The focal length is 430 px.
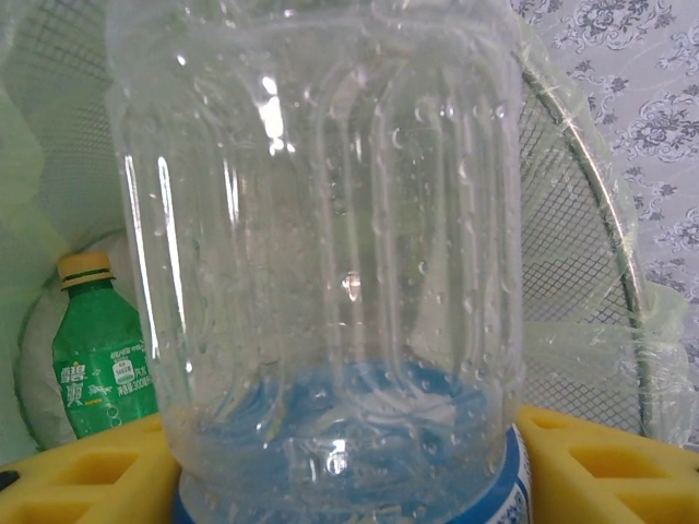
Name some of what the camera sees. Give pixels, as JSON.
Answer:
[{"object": "clear bottle", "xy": [329, 218]}]

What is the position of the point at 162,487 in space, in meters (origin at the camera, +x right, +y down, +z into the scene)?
(-0.030, 0.035, 0.067)

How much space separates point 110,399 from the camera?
256 millimetres

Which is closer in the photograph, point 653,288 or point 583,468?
point 583,468

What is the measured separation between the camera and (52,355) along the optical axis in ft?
0.94

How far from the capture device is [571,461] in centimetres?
6.4

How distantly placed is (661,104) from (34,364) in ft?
1.74

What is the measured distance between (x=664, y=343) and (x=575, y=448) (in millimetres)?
137

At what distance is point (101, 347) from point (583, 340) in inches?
10.49

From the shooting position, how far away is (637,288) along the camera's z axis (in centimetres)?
17.5

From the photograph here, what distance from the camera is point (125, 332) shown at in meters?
0.27

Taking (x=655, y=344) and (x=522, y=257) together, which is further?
(x=522, y=257)

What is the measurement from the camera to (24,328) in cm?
27.7

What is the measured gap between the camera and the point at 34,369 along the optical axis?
0.28 m

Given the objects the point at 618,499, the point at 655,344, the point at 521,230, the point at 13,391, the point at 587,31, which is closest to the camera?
the point at 618,499

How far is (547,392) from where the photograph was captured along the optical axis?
0.20 m

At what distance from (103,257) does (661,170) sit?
1.584ft

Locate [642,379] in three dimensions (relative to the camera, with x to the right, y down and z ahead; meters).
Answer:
(0.120, 0.048, 0.174)
